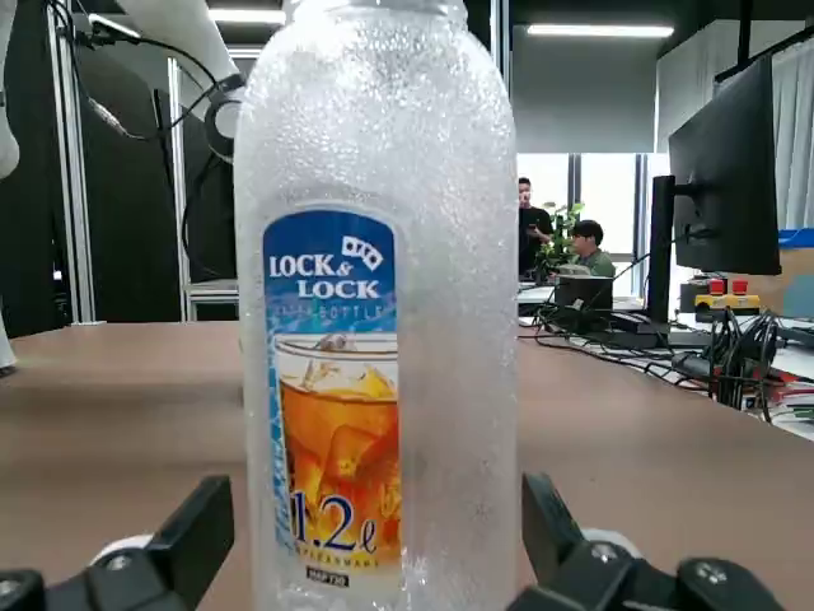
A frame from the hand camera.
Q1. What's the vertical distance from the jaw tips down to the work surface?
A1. 94 mm

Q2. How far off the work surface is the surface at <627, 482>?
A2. 0 mm

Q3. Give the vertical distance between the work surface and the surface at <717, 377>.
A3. 24 mm

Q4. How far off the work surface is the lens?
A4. 163 mm

